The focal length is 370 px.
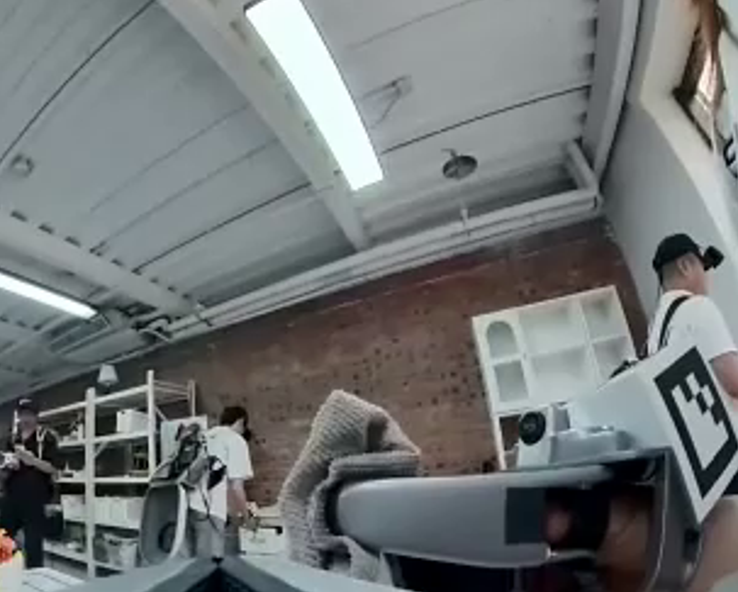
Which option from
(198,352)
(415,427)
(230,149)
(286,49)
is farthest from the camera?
(198,352)

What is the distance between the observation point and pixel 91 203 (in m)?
2.09

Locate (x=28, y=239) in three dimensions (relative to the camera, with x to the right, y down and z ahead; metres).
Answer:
(-2.345, -0.553, 1.899)

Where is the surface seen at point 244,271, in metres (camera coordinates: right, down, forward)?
(-1.165, -0.264, 3.458)

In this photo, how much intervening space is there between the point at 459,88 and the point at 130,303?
138.38 inches

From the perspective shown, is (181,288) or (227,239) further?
(181,288)

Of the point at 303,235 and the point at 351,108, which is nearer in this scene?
the point at 351,108

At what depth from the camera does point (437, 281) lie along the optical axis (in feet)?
10.59

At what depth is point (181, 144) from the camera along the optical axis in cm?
201.5

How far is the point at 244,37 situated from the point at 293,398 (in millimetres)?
2674

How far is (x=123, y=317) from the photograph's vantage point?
10.880 feet

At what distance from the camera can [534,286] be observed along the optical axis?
3.02 m

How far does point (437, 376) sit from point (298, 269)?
1.66 m

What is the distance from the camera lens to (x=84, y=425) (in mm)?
3094

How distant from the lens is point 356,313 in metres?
3.29

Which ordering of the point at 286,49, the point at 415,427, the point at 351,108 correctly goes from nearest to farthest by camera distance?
the point at 286,49 → the point at 351,108 → the point at 415,427

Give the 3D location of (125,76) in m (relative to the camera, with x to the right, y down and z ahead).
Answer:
(-1.088, -1.192, 1.502)

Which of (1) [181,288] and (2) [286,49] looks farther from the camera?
(1) [181,288]

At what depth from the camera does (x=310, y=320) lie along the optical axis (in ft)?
11.09

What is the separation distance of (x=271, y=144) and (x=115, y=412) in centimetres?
338.2

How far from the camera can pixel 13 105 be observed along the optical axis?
127.2 centimetres

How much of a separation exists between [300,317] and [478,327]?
1541mm

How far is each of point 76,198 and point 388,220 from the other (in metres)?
2.42
